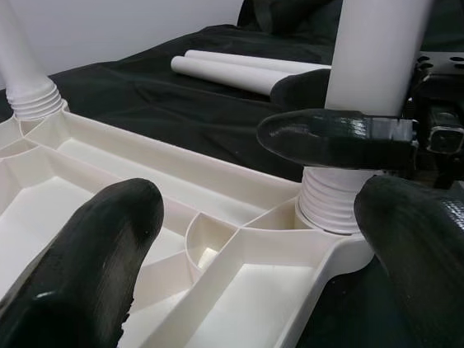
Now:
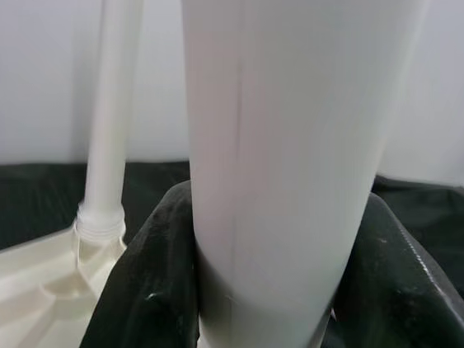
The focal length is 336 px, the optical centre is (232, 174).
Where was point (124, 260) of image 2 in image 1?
on the gripper
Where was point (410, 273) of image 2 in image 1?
on the gripper
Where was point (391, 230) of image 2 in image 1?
on the gripper
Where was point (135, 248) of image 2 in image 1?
on the gripper
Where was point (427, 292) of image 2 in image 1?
on the gripper
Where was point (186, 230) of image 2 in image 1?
on the gripper
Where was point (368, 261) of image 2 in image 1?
on the gripper
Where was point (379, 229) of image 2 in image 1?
on the gripper
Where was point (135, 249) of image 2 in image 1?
on the gripper
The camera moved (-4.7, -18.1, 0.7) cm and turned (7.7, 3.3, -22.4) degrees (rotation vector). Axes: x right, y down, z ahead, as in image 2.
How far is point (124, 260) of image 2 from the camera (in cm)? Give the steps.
In image 1: it moves with the camera, so can't triangulate
Depth by eye ≈ 6.3 cm
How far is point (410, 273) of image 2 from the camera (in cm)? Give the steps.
In image 1: it moves with the camera, so can't triangulate
Depth by eye ≈ 5.7 cm
